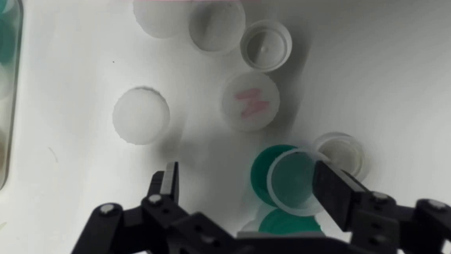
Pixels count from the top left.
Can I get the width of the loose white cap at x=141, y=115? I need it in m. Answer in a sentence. Side to side, the width of the loose white cap at x=141, y=115 is about 0.040 m.
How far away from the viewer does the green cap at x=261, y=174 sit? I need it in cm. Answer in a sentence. The camera sees the green cap at x=261, y=174 at a depth of 17.8 cm.
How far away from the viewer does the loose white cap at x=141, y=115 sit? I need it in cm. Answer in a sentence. Relative to the camera, the loose white cap at x=141, y=115 sits at a depth of 18.8 cm.
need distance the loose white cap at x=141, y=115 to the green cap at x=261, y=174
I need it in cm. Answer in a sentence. The loose white cap at x=141, y=115 and the green cap at x=261, y=174 sit about 9.1 cm from each other.
